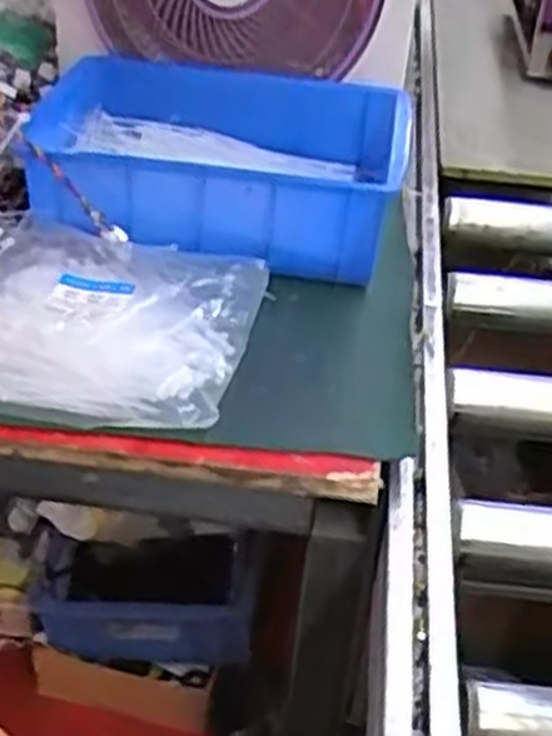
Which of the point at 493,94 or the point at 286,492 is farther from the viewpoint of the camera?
the point at 493,94

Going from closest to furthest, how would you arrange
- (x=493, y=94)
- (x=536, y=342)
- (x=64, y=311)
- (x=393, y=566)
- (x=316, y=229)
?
(x=393, y=566)
(x=64, y=311)
(x=316, y=229)
(x=536, y=342)
(x=493, y=94)

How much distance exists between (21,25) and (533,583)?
727 mm

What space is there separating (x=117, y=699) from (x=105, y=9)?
2.077 feet

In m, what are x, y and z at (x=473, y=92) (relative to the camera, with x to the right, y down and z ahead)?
(0.254, -0.351, 1.317)

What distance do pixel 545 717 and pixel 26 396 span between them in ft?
1.224

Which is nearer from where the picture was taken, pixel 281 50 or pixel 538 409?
pixel 538 409

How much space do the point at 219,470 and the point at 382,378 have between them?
15.2 centimetres

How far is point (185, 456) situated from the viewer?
0.622 m

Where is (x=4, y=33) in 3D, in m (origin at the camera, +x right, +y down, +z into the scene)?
(-0.252, -0.308, 0.949)

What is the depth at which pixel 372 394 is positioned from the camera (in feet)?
2.262

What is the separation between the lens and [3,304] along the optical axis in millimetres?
688

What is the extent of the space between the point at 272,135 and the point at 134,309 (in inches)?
11.80

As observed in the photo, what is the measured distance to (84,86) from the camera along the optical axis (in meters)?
0.921

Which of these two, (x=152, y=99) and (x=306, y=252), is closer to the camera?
(x=306, y=252)

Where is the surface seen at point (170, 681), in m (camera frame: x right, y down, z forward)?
(-0.098, 0.291, 0.896)

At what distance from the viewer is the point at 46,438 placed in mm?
628

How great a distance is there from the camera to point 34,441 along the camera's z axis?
62.8 cm

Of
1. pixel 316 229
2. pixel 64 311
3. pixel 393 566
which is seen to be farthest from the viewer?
pixel 316 229

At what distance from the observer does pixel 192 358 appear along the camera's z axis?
67.1 centimetres

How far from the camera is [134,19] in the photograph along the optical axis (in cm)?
91.8

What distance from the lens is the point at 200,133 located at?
2.972 ft

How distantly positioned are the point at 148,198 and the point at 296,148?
21.4 cm
